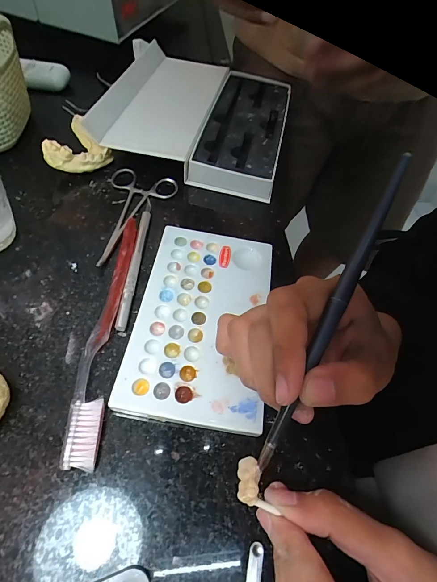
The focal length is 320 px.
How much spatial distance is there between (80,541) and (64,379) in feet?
0.287

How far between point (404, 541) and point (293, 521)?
0.160 feet

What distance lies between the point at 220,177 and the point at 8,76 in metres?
0.214

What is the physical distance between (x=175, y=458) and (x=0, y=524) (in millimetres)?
92

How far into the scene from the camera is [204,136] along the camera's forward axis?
33.9 centimetres

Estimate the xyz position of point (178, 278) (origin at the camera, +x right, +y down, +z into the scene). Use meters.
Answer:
(-0.030, -0.010, 0.246)

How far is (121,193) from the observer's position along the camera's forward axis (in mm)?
304

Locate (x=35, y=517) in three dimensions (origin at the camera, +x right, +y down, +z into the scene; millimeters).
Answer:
(-95, 118, 166)

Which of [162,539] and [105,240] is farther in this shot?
[105,240]

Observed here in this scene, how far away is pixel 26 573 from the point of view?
0.154 metres

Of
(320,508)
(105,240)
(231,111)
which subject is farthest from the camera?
(231,111)

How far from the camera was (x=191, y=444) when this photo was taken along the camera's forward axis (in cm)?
19.3

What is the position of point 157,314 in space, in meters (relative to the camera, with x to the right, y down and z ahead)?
(-0.044, 0.017, 0.228)

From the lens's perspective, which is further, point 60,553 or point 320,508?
point 60,553

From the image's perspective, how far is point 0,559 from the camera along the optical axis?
0.156 metres

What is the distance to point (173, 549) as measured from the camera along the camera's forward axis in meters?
0.165

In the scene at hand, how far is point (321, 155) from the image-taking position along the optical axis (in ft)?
1.717

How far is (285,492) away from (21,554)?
134mm

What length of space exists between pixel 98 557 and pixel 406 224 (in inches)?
27.14

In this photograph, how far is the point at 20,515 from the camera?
0.544ft

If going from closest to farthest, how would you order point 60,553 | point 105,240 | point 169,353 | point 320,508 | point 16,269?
1. point 320,508
2. point 60,553
3. point 169,353
4. point 16,269
5. point 105,240

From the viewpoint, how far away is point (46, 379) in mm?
205

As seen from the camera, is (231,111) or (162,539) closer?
(162,539)
